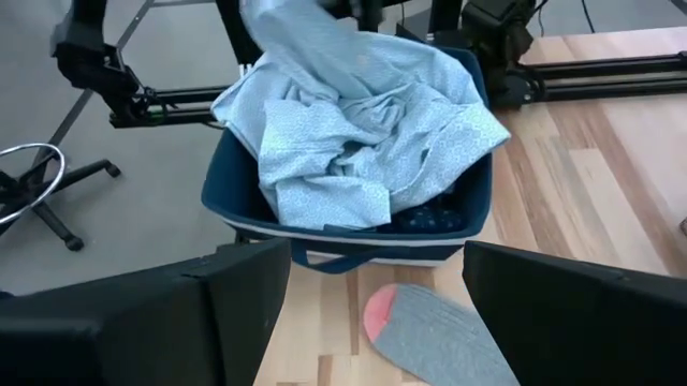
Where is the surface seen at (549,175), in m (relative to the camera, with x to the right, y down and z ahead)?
(0.289, -0.027, 0.485)

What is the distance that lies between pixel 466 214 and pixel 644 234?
265 millimetres

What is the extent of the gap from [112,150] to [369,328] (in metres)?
1.930

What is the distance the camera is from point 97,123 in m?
1.947

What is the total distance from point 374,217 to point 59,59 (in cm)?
51.2

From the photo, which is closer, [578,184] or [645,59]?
[578,184]

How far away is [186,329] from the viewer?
0.055 m

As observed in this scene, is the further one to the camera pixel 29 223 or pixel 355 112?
pixel 29 223

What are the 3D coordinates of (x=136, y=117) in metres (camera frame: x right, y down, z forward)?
(-0.359, -0.134, 0.597)

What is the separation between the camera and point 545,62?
0.624 metres

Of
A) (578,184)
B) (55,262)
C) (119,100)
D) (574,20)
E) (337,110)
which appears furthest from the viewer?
(574,20)

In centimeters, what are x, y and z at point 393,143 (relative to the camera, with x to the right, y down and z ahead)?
(5.3, -5.5, 37.4)

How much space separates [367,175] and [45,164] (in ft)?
6.306

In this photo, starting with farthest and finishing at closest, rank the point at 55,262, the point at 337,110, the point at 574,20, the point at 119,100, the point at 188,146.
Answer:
1. the point at 574,20
2. the point at 188,146
3. the point at 55,262
4. the point at 119,100
5. the point at 337,110

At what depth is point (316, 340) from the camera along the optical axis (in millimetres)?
386

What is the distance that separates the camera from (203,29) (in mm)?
2438

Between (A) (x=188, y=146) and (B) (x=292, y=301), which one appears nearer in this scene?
(B) (x=292, y=301)

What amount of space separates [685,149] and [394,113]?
0.442 metres

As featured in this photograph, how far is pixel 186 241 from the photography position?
4.732 feet

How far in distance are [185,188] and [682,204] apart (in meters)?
1.663

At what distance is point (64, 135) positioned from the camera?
6.274 feet

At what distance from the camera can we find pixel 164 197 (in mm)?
1591

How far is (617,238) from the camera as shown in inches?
16.65
